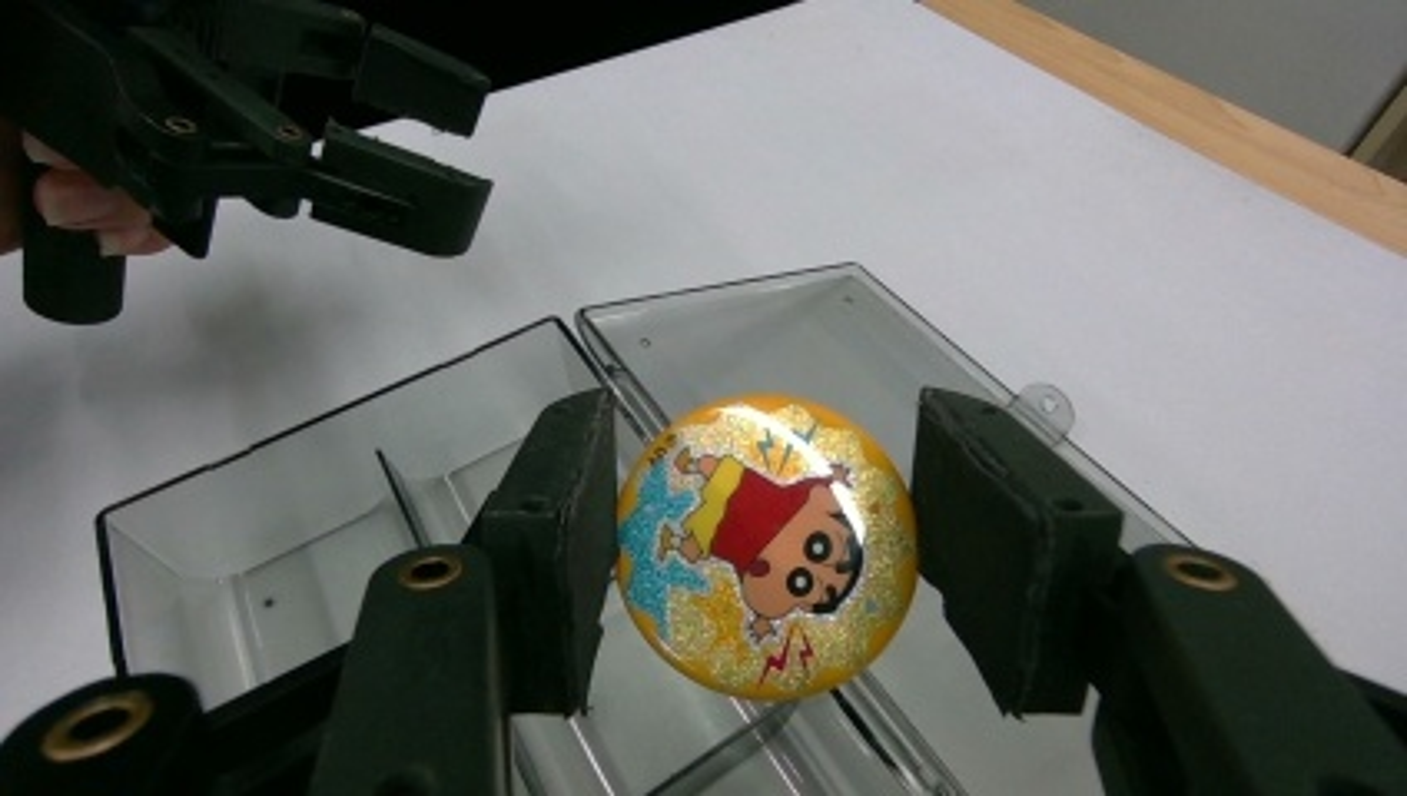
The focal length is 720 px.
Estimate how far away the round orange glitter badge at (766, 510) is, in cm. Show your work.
Physical size ≈ 3.7 cm
Edge pixels: (766, 396), (766, 698)
Apparent size = 698 − 396 = 302 px
Depth = focal length × physical size / apparent size = 720 × 3.7 / 302 = 8.8 cm
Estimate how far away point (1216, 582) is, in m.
0.063
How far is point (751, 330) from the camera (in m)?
0.267
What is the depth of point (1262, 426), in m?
0.236
